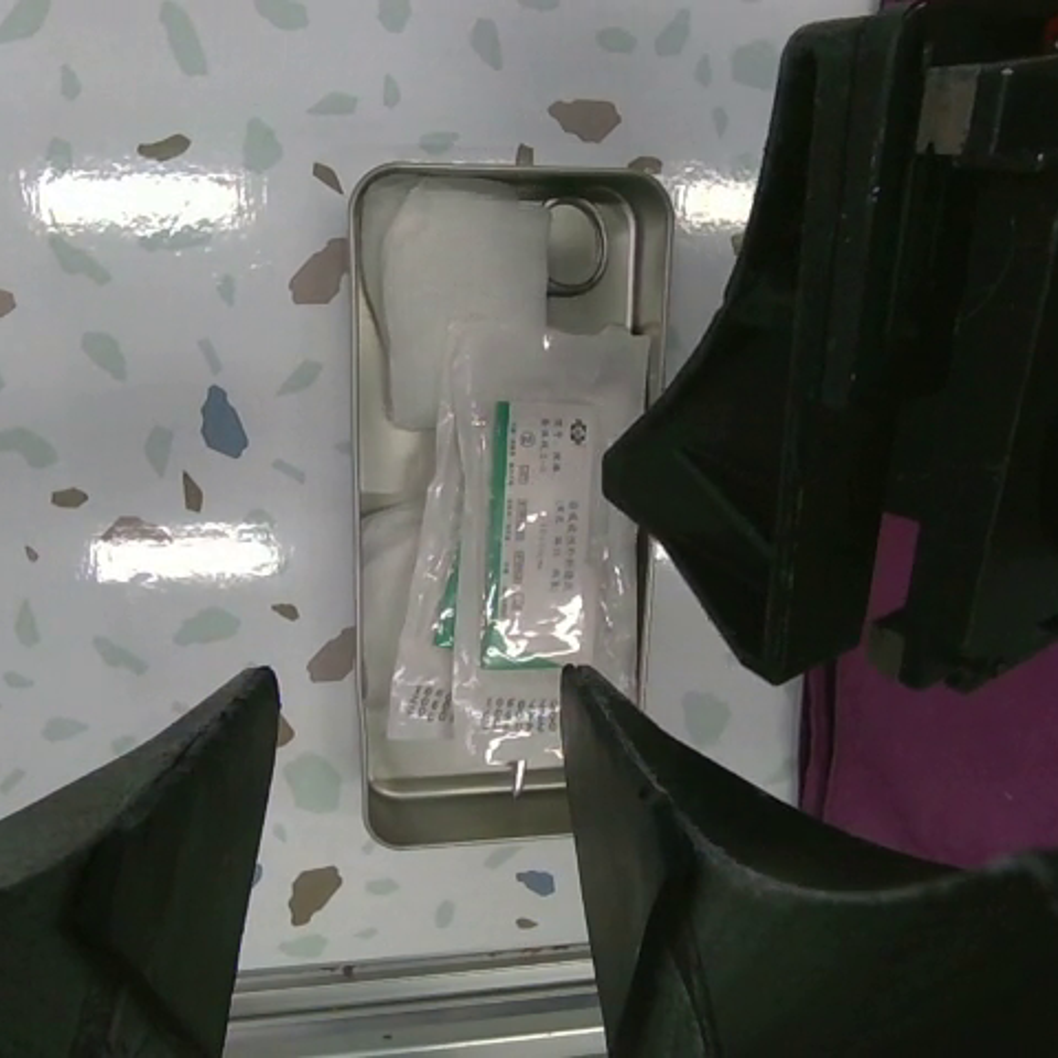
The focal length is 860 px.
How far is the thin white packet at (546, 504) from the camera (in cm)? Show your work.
Real size ≈ 13.3 cm
Opposite edges: (542, 766), (550, 334)
Size in the image = √((550 - 542)² + (766 - 334)²) = 432 px
Distance from the camera = focal length × real size / size in the image = 860 × 13.3 / 432 = 26.5 cm
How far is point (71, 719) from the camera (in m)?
0.273
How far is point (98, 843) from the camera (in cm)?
7.8
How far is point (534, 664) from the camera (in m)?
0.259
